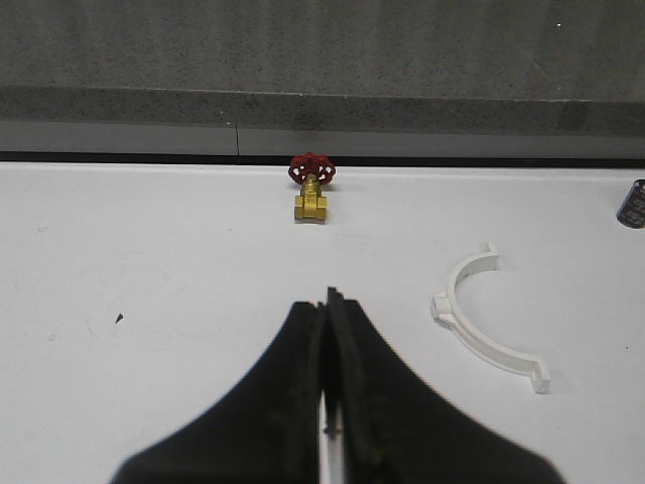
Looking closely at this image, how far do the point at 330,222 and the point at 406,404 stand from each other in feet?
1.486

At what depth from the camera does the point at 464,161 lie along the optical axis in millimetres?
621

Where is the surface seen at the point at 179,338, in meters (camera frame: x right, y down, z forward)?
(-0.118, 0.097, 0.407)

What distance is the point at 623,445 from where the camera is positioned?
0.354m

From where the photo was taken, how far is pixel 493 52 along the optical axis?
0.625 meters

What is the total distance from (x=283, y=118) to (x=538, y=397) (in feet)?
1.215

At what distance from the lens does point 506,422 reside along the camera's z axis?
364 mm

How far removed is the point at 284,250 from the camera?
19.33 inches

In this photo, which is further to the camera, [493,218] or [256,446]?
[493,218]

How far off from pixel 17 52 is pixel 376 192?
1.463ft

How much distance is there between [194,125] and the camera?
0.565 m

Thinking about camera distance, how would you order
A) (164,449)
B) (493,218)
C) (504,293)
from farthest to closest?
(493,218)
(504,293)
(164,449)

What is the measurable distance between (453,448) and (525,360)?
361 mm

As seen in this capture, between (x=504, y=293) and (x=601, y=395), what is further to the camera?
(x=504, y=293)

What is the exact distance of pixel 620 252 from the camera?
1.670 ft

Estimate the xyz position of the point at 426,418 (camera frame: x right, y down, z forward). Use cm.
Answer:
(1.5, 2.8, 7.1)

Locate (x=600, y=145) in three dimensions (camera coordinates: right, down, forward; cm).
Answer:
(33.9, -9.1, 61.1)

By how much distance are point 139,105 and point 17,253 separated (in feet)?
0.631

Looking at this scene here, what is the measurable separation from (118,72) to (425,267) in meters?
0.393

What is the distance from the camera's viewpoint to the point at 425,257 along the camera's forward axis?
493 mm

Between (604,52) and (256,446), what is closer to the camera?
(256,446)

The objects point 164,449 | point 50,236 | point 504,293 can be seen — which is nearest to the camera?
point 164,449

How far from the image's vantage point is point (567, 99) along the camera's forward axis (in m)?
0.549
